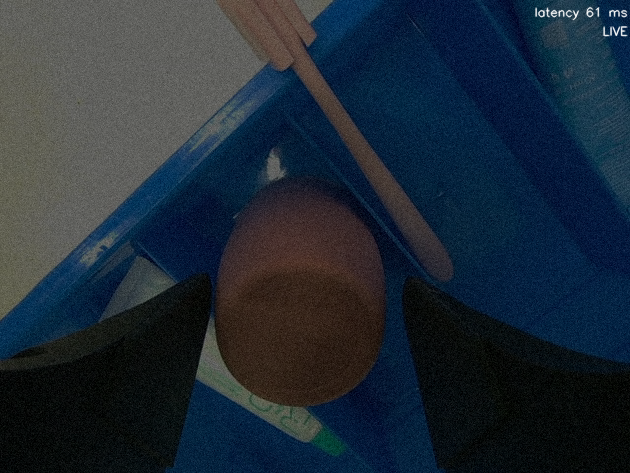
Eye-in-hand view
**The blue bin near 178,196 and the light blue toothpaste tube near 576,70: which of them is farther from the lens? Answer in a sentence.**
I think the light blue toothpaste tube.

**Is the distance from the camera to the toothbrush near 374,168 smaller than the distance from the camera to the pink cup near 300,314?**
No.

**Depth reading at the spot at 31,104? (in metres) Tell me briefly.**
Estimated at 0.208 m.

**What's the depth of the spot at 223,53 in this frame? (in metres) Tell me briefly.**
0.204 m, roughly.

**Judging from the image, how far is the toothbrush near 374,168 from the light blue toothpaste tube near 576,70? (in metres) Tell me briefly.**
Straight line: 0.115 m.

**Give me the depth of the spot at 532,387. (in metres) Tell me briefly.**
Roughly 0.063 m.

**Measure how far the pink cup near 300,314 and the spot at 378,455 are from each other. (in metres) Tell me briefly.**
About 0.134 m.

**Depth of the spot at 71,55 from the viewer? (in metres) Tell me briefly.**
Roughly 0.202 m.

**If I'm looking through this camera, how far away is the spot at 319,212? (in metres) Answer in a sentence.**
It's roughly 0.145 m from the lens.

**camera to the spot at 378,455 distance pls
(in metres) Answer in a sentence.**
The camera is 0.206 m from the spot at 378,455.

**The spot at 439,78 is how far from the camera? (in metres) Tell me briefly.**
0.204 m from the camera.

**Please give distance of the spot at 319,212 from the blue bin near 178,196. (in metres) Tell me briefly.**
Around 0.054 m.

